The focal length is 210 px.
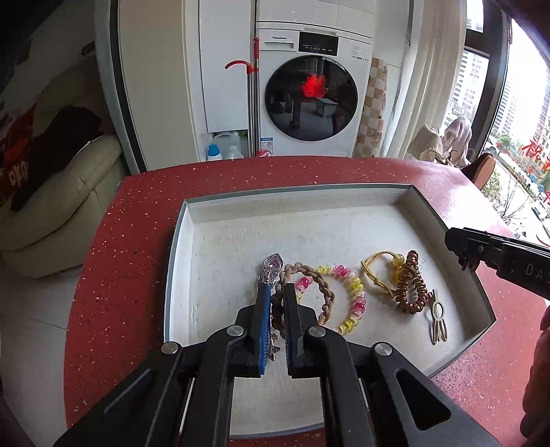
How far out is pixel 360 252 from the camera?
0.685 ft

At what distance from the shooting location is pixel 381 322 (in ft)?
0.52

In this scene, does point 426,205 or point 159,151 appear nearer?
point 426,205

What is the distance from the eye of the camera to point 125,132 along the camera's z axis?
2.119ft

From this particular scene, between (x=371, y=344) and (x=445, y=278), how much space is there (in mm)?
129

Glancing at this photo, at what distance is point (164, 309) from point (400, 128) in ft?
4.32

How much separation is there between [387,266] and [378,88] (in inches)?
48.77

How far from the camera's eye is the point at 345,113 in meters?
1.00

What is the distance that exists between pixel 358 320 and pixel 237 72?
3.619 feet

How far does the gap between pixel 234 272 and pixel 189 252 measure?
0.05 meters

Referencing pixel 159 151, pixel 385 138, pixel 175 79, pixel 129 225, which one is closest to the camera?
pixel 129 225

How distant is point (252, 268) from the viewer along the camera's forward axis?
0.20m

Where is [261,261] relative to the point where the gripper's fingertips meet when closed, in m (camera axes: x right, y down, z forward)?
(-0.015, -0.009, 0.069)

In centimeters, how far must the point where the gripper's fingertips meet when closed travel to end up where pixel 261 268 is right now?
6.4

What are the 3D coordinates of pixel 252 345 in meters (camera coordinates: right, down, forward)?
(-0.010, 0.044, 0.075)

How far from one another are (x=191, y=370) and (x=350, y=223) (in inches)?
8.61

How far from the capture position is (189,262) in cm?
19.4

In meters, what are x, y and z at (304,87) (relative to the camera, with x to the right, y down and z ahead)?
(0.135, -0.739, 0.868)

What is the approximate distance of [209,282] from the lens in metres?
0.18

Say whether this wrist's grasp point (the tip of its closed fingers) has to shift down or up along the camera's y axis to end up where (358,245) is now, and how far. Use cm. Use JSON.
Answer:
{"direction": "up", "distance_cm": 2.4}

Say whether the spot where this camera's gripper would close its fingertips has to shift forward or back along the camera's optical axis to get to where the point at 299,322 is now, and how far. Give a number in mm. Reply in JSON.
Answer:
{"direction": "back", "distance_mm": 43}

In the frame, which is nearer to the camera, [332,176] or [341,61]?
[332,176]

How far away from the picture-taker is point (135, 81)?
49.5 centimetres

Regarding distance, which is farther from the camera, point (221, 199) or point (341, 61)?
point (341, 61)

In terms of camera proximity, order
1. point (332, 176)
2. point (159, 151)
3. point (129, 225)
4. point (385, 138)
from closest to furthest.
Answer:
1. point (129, 225)
2. point (332, 176)
3. point (159, 151)
4. point (385, 138)

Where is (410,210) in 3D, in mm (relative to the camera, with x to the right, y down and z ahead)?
(186, -34, 253)

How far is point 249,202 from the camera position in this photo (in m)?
0.22
